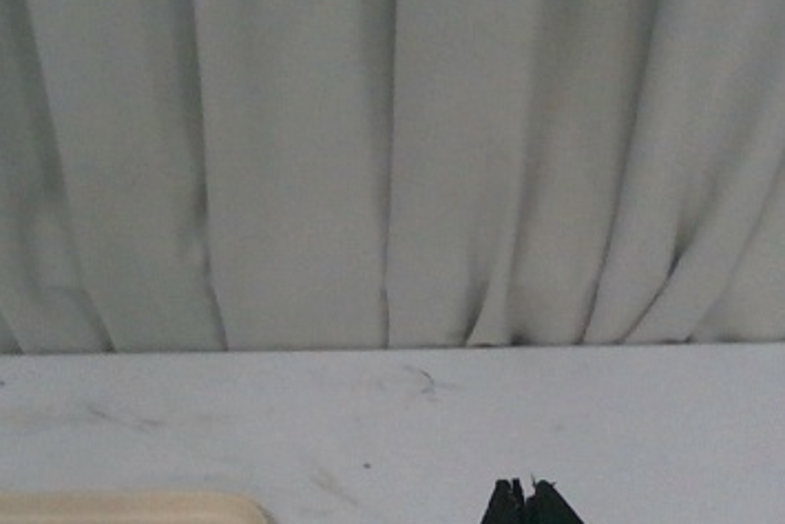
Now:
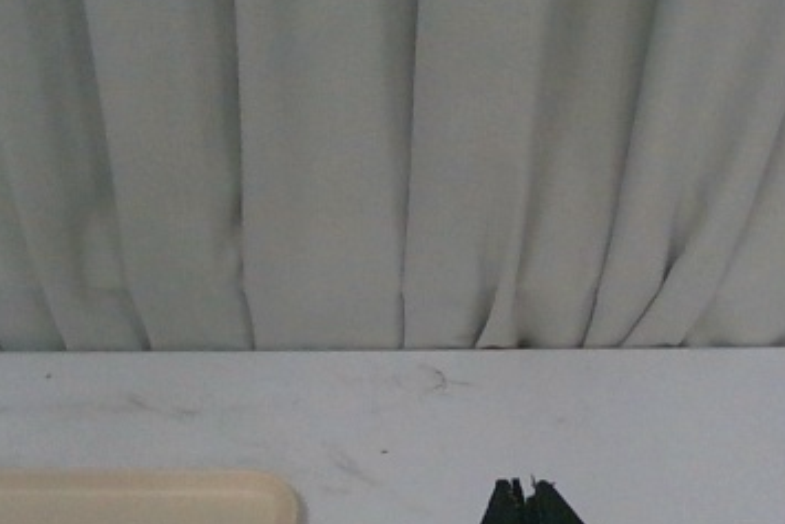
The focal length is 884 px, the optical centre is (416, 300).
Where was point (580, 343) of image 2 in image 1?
[579, 340]
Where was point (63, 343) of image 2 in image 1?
[17, 346]
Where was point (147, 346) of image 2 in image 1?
[109, 347]
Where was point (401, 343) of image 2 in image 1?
[385, 342]
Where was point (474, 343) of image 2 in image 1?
[464, 341]
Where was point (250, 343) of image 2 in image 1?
[222, 344]
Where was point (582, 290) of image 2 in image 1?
[581, 285]
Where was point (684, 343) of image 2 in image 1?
[691, 339]
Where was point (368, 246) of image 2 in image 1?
[346, 240]
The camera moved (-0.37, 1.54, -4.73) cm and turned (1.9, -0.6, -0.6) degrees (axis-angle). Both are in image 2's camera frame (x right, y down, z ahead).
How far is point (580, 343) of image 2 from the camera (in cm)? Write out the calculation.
Match in image 1: (579, 340)
Lens distortion: small
Without the rotation = (579, 340) rotated by (-1.9, 0.6, 0.6) degrees = (588, 371)
Shift in y = 371 - 343 = 28 px
Pixels from centre = 371 - 300 = 71 px
Depth = (focal length * move down - pixels from centre * move ahead) / shift = (884 * 1.54 - 71 * (-4.73)) / 28 = (1361.36 - (-335.83)) / 28 = 1697.19 / 28 = 60.6 cm
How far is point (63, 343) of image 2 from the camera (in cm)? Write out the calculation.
Match in image 1: (17, 346)
Lens distortion: small
Without the rotation = (17, 346) rotated by (-1.9, 0.6, 0.6) degrees = (27, 371)
Shift in x = 27 - 63 = -36 px
Pixels from centre = 27 - 416 = -389 px
Depth = (focal length * move right - pixels from centre * move ahead) / shift = (884 * (-0.37) - (-389) * (-4.73)) / (-36) = (-327.08 - 1839.97) / (-36) = -2167.05 / (-36) = 60.2 cm
